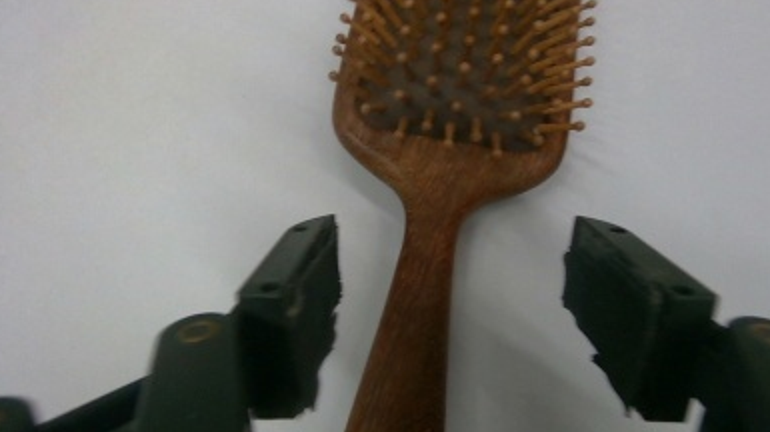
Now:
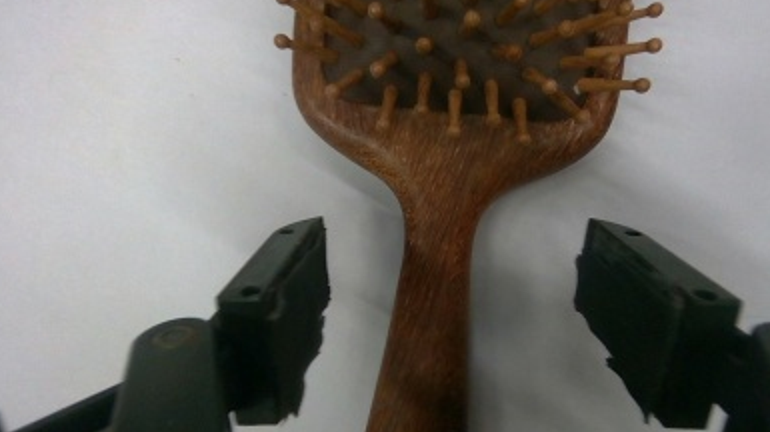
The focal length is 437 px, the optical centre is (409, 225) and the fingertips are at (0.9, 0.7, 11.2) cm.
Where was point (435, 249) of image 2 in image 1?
[428, 236]
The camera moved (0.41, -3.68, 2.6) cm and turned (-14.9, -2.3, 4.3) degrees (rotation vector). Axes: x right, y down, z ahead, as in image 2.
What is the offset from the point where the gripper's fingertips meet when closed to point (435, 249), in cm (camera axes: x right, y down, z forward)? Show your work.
Same point in image 1: (428, 236)
Lens distortion: small
Corrected for the turn = (428, 236) rotated by (14.9, 2.3, -4.3) degrees = (443, 118)
Shift in y = 118 - 249 = -131 px
Pixels from centre = 118 - 225 = -107 px
Depth = (focal length × move down - pixels from centre × move ahead) / shift = (437 × (-3.68) - (-107) × 2.6) / (-131) = (-1608.16 - (-278.2)) / (-131) = -1329.96 / (-131) = 10.2 cm
Right of the camera = (x - centre x) × depth / focal length = (435 - 409) × 10.2 / 437 = 0.6 cm
Down from the camera = (y - centre y) × depth / focal length = (249 - 225) × 10.2 / 437 = 0.6 cm
Offset = (right, down, depth) - fingertips = (0.6, 0.6, 10.2) - (0.9, 0.7, 11.2) = (-0.3, -0.1, -1.0) cm
Would the fingertips close on that exact spot? yes
